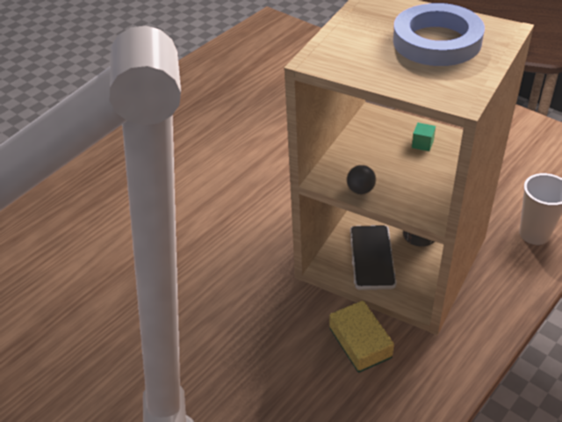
[INFO] true distance the cup @ <540, 213> to the phone @ <372, 258>: 29 centimetres
[INFO] true distance the ball @ <361, 179> to the spot at pixel <178, 407>: 39 centimetres
[INFO] true distance the spot at pixel <253, 270> to the spot at pixel <539, 192>: 51 centimetres
[INFO] true distance the spot at pixel <457, 289> to the spot at pixel <319, 258>: 23 centimetres
[INFO] true distance the spot at pixel <371, 366> to the spot at pixel <486, 155>: 36 centimetres
